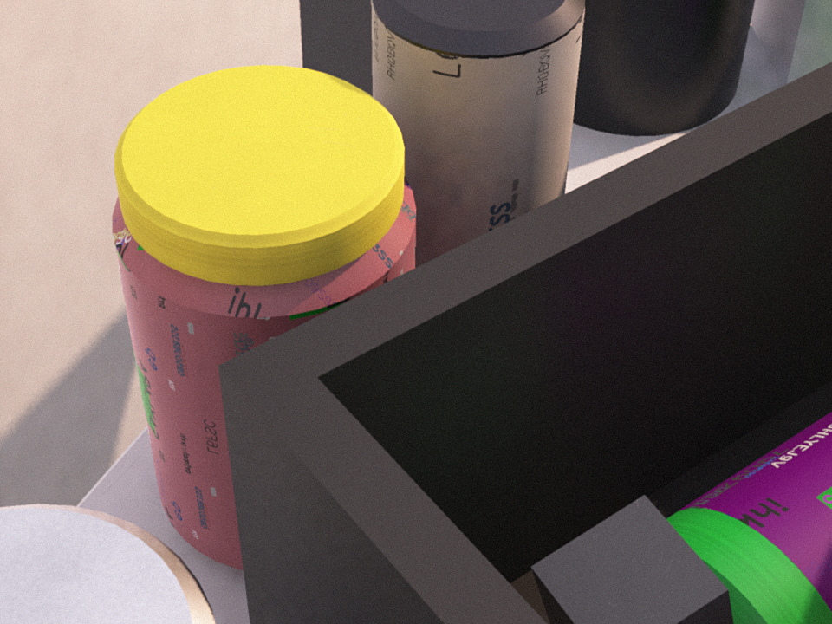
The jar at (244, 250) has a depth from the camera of 31 centimeters.
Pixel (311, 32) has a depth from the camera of 177 centimeters.
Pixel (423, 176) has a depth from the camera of 37 centimeters.
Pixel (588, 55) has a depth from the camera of 52 centimeters.
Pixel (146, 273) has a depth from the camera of 33 centimeters.
